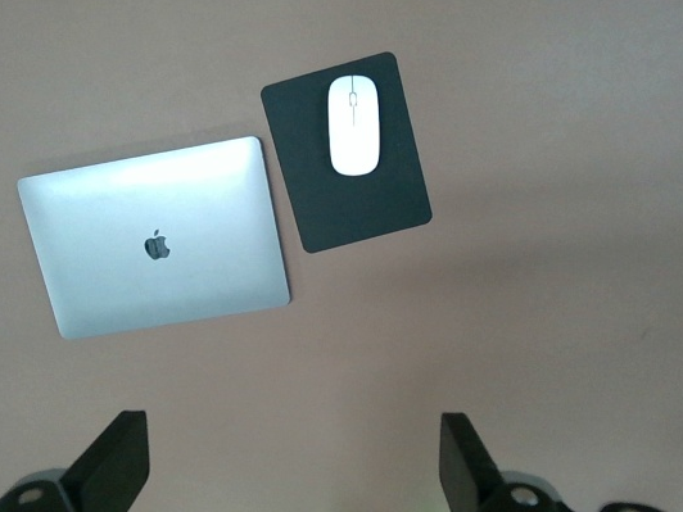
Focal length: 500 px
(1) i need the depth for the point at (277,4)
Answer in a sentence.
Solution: From the lens, the point at (277,4) is about 56.6 cm away.
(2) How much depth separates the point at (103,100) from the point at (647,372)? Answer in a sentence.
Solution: From the viewpoint, the point at (647,372) is farther than the point at (103,100) by approximately 9.1 cm.
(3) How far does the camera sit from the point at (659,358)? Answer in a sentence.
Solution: The distance from the camera to the point at (659,358) is 67.0 cm.
